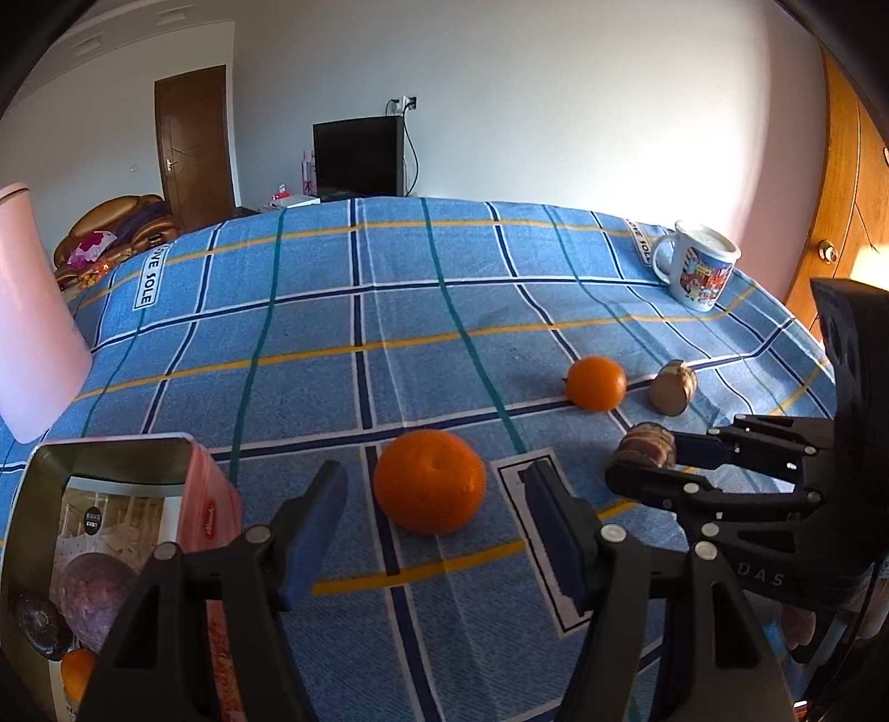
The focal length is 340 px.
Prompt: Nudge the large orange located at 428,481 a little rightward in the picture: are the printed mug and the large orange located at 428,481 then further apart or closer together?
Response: Closer together

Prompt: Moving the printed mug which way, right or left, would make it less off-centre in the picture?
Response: Left

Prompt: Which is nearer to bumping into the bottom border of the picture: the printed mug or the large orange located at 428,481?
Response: The large orange

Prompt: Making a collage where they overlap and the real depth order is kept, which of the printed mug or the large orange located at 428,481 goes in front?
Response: The large orange

